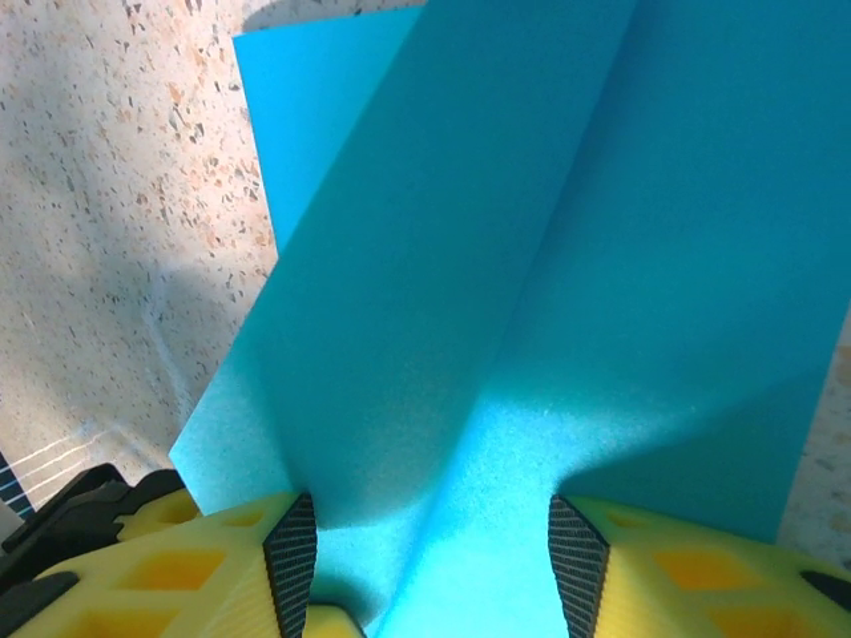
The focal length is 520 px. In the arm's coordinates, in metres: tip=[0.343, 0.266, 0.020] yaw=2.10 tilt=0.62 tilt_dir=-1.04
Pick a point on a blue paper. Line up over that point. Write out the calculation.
Blue paper: at (432, 378)
Going straight down, the gripper lands at: (461, 489)
Gap right in the picture ≈ -0.002 m
Gap up in the picture ≈ 0.027 m
Picture right, in the arm's axes = (cos(yaw), sin(yaw)) = (cos(2.10), sin(2.10)) = (-0.505, 0.863)
Picture up, in the arm's axes = (-sin(yaw), cos(yaw)) = (-0.863, -0.505)
Move = gap right * picture right + gap up * picture up = -0.002 * (-0.505, 0.863) + 0.027 * (-0.863, -0.505) = (-0.022, -0.015) m
New position = tip + move = (0.343, 0.266) + (-0.022, -0.015) = (0.321, 0.251) m
Distance to move = sqrt((-0.022)^2 + (-0.015)^2) = 0.027 m
Lined up already (within 0.02 m)? 0.027 >= 0.02, so no
